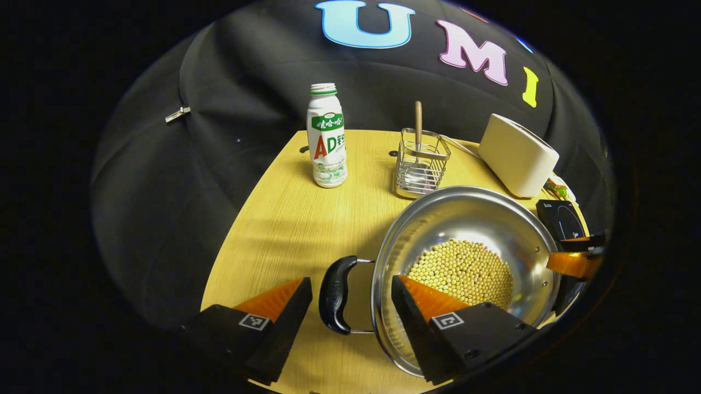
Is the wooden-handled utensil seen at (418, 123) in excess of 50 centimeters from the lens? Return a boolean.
False

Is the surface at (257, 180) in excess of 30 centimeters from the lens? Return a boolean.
True

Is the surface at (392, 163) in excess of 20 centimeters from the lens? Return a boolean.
True

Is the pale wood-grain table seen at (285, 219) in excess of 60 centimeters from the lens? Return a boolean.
False

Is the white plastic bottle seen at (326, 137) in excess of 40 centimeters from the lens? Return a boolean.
False

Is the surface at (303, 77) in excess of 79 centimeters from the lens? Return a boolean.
False

